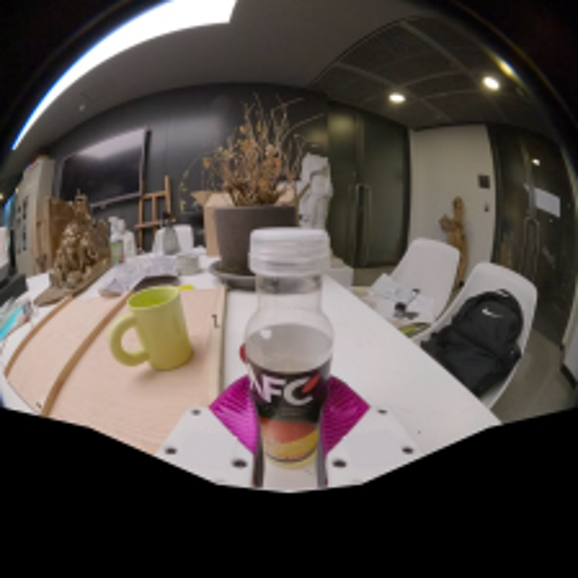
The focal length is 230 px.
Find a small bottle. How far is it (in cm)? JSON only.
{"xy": [287, 339], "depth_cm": 9.1}
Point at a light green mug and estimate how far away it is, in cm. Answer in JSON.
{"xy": [158, 318], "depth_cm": 23.8}
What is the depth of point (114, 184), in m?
1.791
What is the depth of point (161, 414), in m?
0.190
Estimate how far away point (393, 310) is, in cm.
102.7
